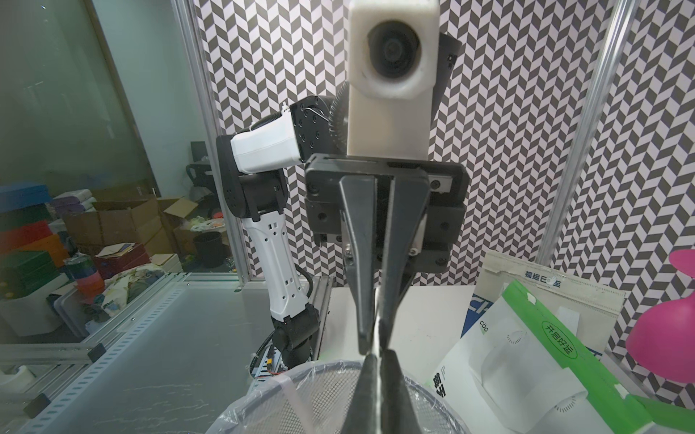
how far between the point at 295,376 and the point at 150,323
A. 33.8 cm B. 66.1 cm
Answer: B.
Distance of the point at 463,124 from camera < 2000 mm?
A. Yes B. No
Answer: A.
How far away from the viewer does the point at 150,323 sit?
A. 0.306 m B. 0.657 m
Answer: B.
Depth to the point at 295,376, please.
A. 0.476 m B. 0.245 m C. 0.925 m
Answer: B.
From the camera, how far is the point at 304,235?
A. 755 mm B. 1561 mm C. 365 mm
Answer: A.
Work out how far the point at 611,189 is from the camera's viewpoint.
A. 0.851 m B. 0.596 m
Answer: B.
